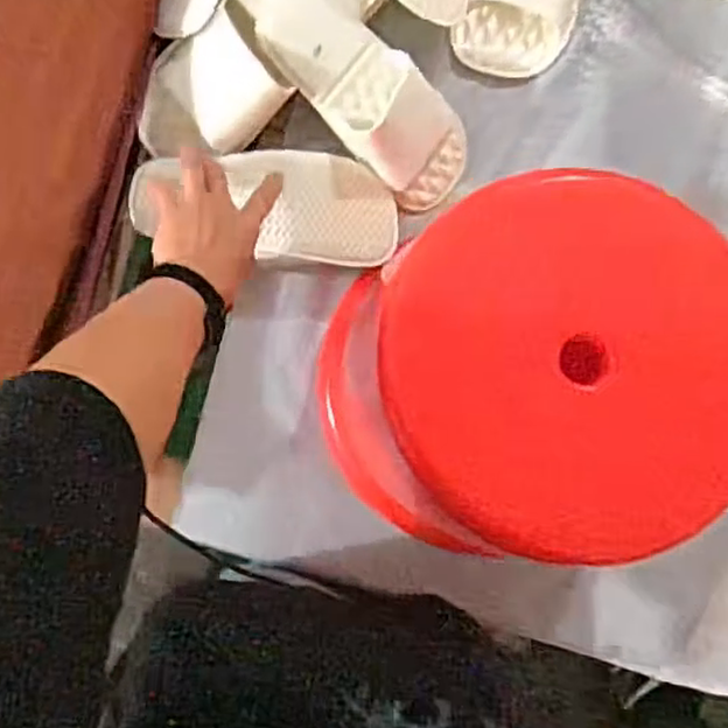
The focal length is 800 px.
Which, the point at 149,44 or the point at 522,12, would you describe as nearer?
the point at 149,44

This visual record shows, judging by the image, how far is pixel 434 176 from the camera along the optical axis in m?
0.765

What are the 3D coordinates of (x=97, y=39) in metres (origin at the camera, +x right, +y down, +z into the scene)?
(-0.236, -0.286, 0.673)

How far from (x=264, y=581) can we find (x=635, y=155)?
1.748 ft

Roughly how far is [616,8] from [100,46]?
492mm

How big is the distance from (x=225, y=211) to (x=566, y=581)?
43.8cm

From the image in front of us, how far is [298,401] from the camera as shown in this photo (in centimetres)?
74.2

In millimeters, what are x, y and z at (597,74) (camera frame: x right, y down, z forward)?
(224, -283, 797)

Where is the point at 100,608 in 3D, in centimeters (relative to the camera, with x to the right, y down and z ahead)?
(-11.1, 10.2, 32.7)

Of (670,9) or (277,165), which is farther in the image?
(670,9)

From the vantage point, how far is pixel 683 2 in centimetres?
79.6

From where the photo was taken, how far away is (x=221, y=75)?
68.4cm

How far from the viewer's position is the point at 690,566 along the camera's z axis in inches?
29.92

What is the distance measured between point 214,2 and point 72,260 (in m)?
0.257

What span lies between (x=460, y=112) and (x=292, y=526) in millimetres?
426

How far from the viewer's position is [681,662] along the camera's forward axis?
0.759 metres

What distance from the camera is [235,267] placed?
621mm

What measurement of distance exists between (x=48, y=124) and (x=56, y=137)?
0.013 m

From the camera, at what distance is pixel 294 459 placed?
2.442 feet

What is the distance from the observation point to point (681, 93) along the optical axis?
2.651 feet
